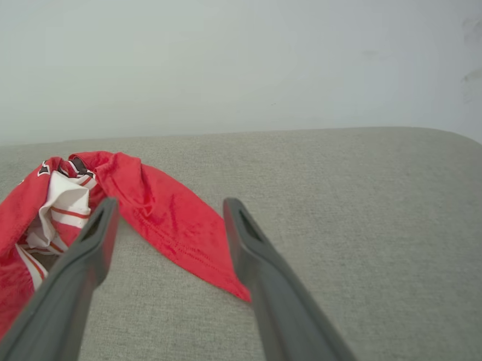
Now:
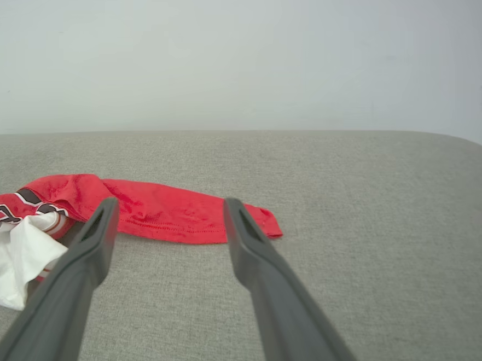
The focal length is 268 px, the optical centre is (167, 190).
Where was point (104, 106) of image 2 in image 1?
[82, 114]
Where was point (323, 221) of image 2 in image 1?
[309, 226]
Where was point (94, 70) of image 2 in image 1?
[70, 78]
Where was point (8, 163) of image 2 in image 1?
out of view
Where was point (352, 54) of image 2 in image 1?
[331, 51]
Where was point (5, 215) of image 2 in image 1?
moved
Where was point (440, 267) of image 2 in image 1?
[436, 270]
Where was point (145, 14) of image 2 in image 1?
[118, 18]
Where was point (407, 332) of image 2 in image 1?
[405, 347]
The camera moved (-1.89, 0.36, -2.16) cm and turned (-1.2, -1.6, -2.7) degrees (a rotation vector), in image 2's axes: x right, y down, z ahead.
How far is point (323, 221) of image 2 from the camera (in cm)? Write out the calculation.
In image 1: (309, 226)
Lens distortion: small
With the camera's turn undone = (309, 226) rotated by (1.2, 1.6, 2.7) degrees = (317, 228)
Disparity in y = 228 - 221 = 7 px, too small to triangulate
Estimated depth: about 27.4 cm
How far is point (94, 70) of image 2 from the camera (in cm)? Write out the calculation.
In image 1: (70, 78)
Lens distortion: small
With the camera's turn undone = (70, 78) rotated by (1.2, 1.6, 2.7) degrees = (83, 68)
Disparity in x = 83 - 94 = -11 px
Pixels from centre = 83 - 167 = -84 px
Depth = (focal length * move right - pixels from centre * move ahead) / disparity = (268 * (-1.89) - (-84) * (-2.16)) / (-11) = (-506.52 - 181.44) / (-11) = -687.96 / (-11) = 62.5 cm
